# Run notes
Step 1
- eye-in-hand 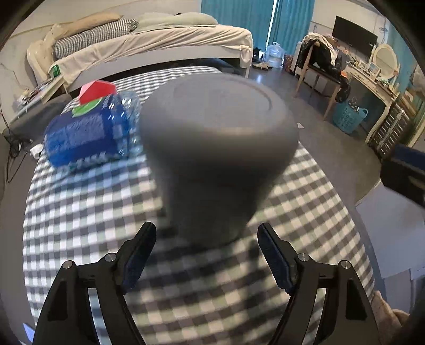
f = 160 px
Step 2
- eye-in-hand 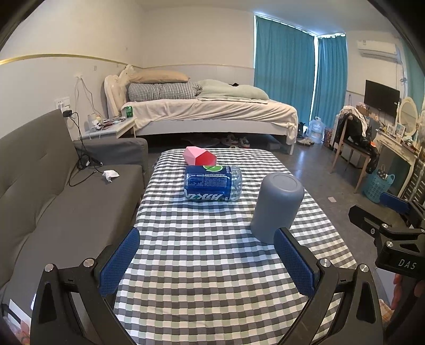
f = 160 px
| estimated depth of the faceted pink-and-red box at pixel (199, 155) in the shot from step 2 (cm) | 38.8 |
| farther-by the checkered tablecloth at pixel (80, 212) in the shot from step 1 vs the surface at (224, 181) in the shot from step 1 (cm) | 7.7 |
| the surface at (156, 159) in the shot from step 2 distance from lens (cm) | 163.4 |
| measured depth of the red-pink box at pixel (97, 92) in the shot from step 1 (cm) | 17.0 |
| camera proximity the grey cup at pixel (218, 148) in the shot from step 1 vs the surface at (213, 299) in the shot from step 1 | grey cup at pixel (218, 148) in the shot from step 1 |
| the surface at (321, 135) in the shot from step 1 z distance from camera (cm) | 106.9 |
